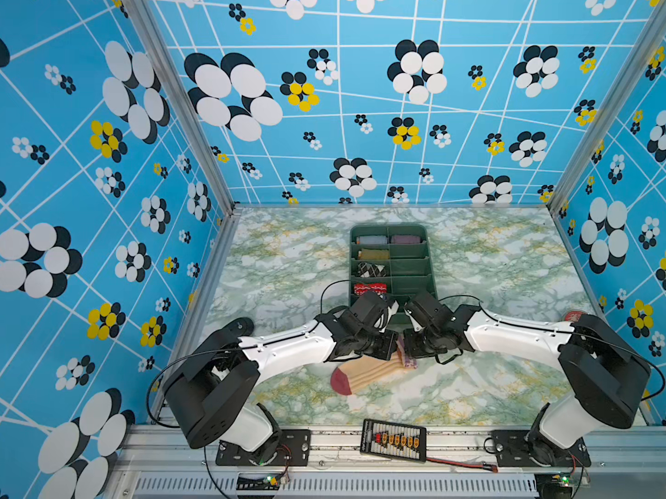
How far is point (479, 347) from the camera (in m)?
0.61
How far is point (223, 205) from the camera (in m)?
1.23
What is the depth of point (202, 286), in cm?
107.5
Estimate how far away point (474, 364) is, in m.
0.87
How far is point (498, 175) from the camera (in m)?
1.16
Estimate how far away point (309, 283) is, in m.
1.02
